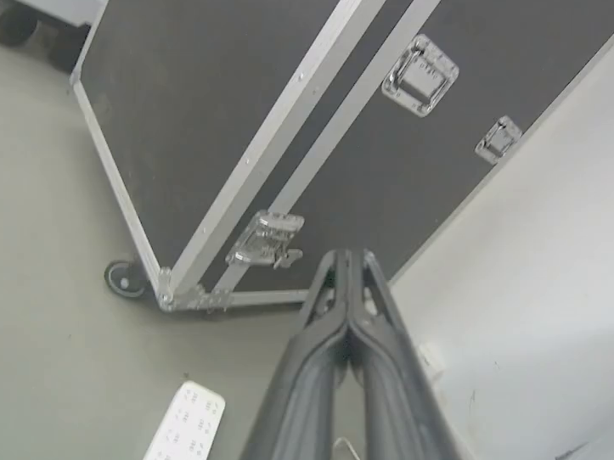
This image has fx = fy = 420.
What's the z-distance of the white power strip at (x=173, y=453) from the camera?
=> About 72.0 cm
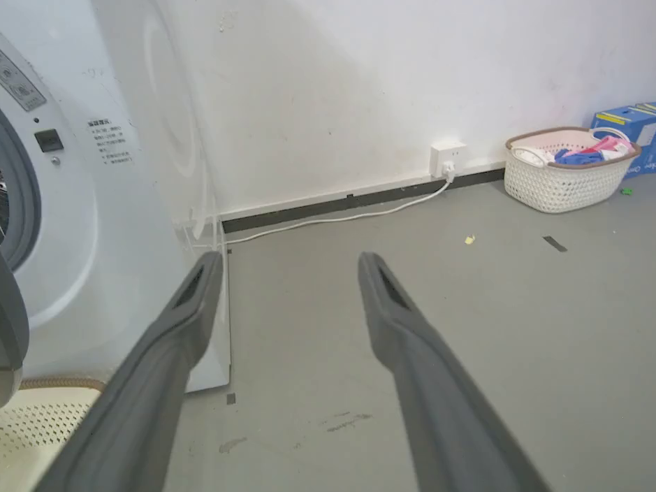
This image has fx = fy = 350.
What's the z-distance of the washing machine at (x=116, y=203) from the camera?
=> About 35.2 cm
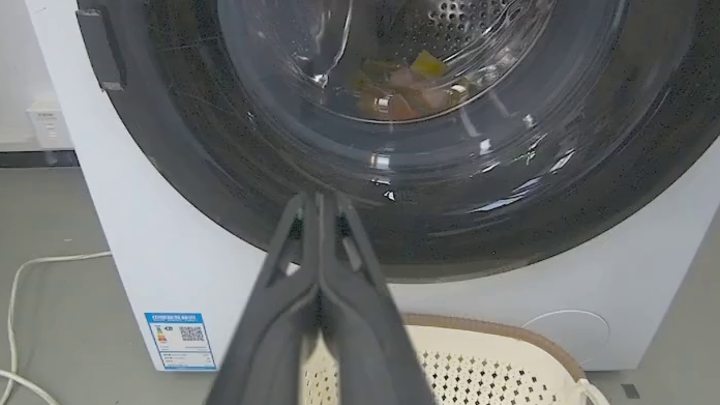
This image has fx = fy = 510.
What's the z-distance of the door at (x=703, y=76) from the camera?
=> About 36.9 cm
